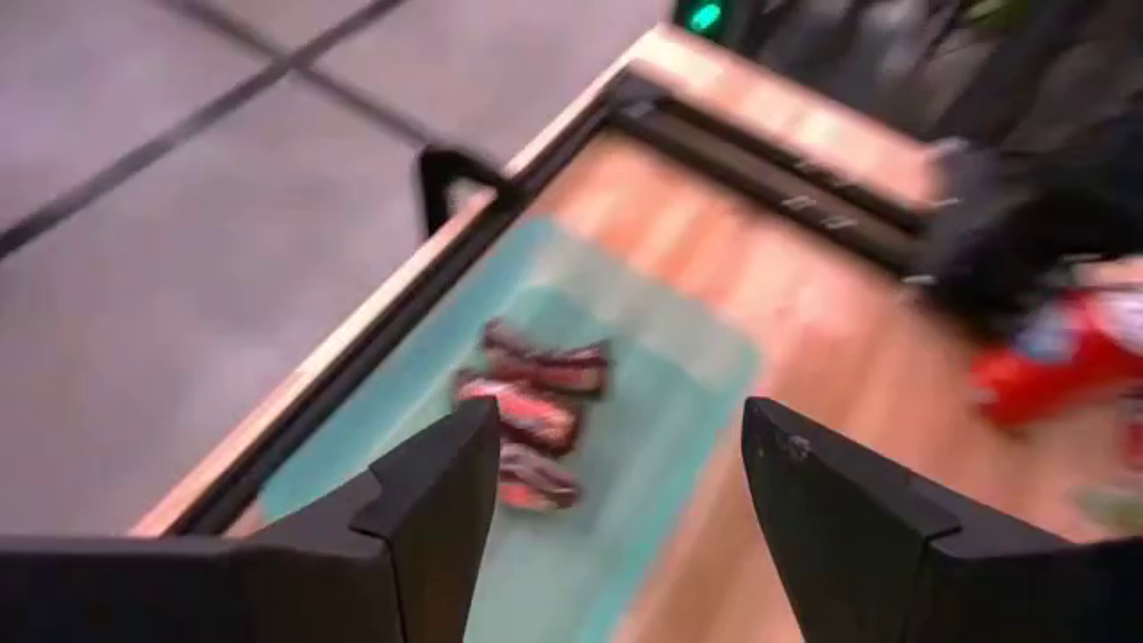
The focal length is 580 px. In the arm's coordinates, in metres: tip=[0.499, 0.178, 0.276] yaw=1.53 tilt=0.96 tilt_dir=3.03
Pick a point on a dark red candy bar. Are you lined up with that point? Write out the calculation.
Dark red candy bar: pixel (561, 368)
Spot straight below the gripper: (548, 630)
Gap right in the image ≈ 0.002 m
Gap up in the image ≈ 0.149 m
Image right, in the arm's axes = (cos(yaw), sin(yaw)) = (cos(1.53), sin(1.53)) = (0.041, 0.999)
Image up, in the arm's axes = (-sin(yaw), cos(yaw)) = (-0.999, 0.041)
Move = gap right * image right + gap up * image up = 0.002 * (0.041, 0.999) + 0.149 * (-0.999, 0.041) = (-0.149, 0.008) m
Target = tip + move = (0.499, 0.178) + (-0.149, 0.008) = (0.350, 0.186) m
Distance to move = sqrt((-0.149)^2 + 0.008^2) = 0.149 m
Lined up (within 0.02 m)? 0.149 >= 0.02, so no
